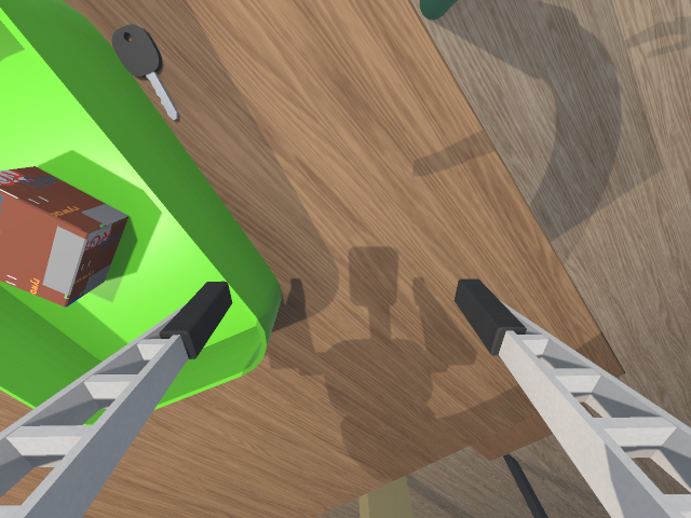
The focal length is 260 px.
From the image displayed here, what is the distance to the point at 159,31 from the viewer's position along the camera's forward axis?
0.14 meters

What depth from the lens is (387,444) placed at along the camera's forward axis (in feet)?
1.05

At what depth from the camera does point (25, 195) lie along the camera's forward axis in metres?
0.14

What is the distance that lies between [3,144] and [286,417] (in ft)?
1.02

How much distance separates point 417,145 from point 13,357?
0.32m

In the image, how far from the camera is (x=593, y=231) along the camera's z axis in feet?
3.57

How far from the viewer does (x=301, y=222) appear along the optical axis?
186 millimetres

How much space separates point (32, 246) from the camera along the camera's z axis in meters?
0.15

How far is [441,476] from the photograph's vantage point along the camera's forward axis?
6.513ft

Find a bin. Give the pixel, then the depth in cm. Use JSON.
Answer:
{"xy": [147, 240], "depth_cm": 18.5}

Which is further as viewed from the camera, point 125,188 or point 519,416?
point 519,416

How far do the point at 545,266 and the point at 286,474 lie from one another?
392 mm

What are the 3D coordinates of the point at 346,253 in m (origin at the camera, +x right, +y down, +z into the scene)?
(0.000, -0.005, 0.198)

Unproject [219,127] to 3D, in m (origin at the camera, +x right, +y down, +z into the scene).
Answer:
(-0.076, -0.079, 0.157)

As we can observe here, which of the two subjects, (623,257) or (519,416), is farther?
(623,257)

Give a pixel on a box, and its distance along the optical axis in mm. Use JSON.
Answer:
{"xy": [54, 235], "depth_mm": 147}

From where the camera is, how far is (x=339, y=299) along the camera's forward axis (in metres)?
0.22

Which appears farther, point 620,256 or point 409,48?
point 620,256

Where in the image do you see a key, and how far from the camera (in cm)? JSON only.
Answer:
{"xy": [143, 60], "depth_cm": 13.8}

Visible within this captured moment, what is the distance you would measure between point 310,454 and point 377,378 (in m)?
0.16
